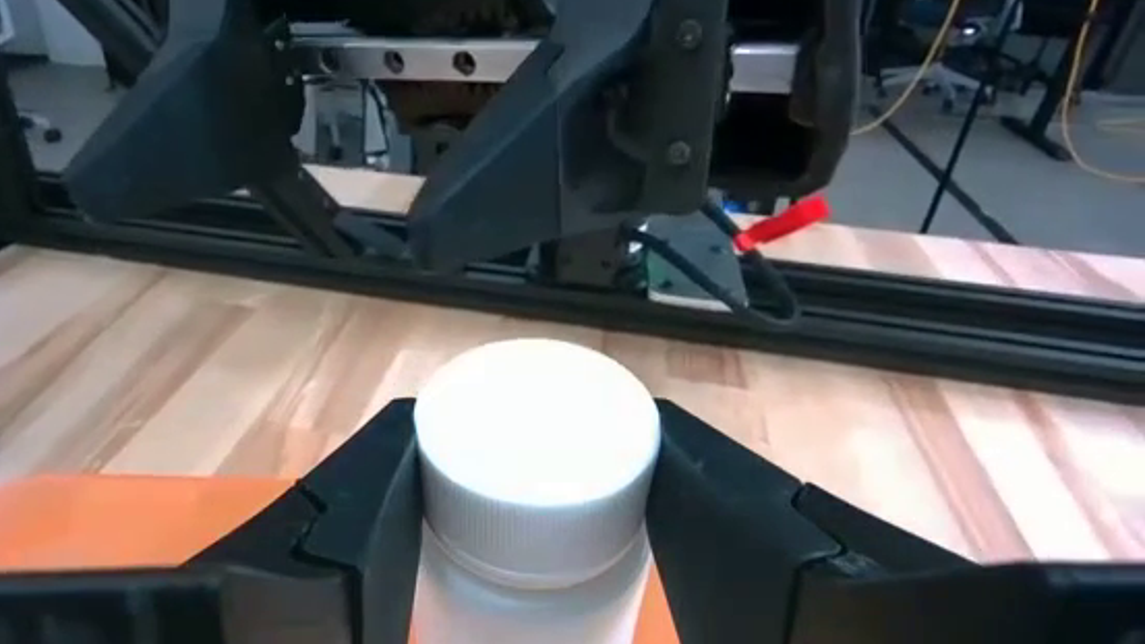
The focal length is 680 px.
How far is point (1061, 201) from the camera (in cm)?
270.7
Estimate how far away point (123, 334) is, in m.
0.344
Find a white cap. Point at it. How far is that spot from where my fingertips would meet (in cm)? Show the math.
Where the fingertips would meet: pixel (544, 436), depth ≈ 10.9 cm
White cap: pixel (537, 415), depth ≈ 9.9 cm
Ahead = object depth − fingertip depth = 9.9 − 10.9 = -1.0 cm
Right of the fingertips ≈ -0.2 cm
Down from the fingertips ≈ -0.5 cm
Straight-line distance = √(ahead² + right² + down²) = √((-1.0)² + (-0.2)² + (-0.5)²) = 1.1 cm
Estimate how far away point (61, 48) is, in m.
3.755
